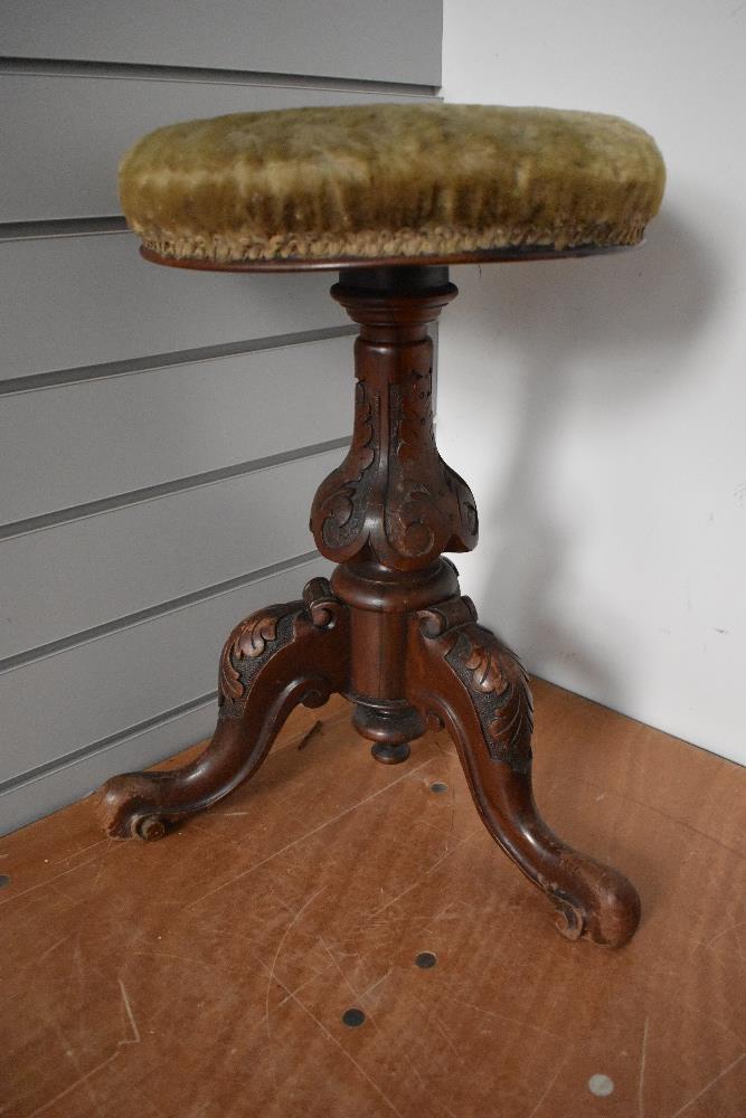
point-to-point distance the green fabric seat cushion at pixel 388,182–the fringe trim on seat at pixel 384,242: 3.7 cm.
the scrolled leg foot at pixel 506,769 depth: 104.4 cm.
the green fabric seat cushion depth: 80.6 cm.
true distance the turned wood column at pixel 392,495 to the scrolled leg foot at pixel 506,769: 22.4 cm.
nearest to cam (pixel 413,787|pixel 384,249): Pixel 384,249.
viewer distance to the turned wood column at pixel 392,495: 101.6 cm.
